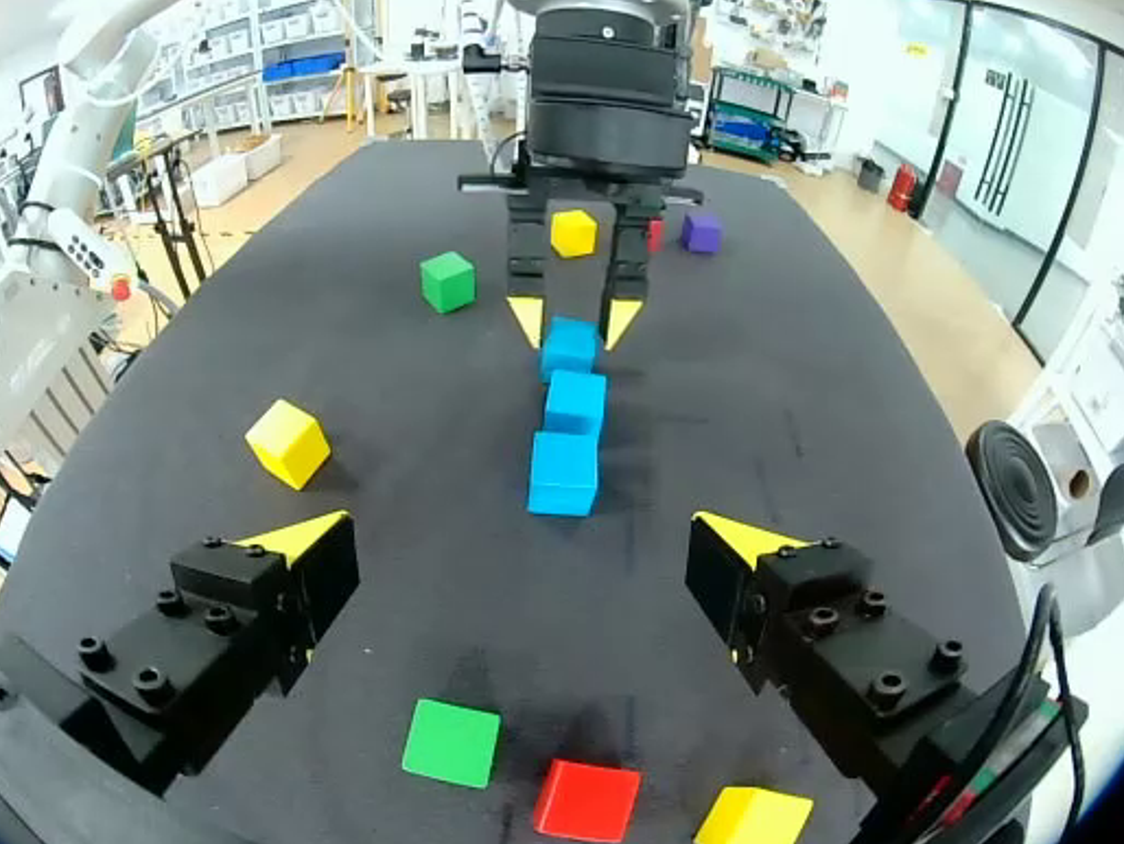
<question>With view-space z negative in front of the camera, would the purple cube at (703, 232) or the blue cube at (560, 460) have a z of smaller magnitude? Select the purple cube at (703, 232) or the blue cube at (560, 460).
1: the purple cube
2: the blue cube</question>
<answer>2</answer>
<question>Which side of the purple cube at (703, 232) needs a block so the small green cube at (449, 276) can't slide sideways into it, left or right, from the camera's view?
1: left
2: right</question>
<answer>1</answer>
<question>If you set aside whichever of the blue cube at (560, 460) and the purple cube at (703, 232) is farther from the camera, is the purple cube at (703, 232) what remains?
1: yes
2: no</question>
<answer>2</answer>
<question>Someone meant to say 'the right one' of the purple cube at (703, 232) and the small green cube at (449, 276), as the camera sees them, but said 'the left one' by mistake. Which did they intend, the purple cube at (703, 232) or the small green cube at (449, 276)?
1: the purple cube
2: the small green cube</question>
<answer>1</answer>
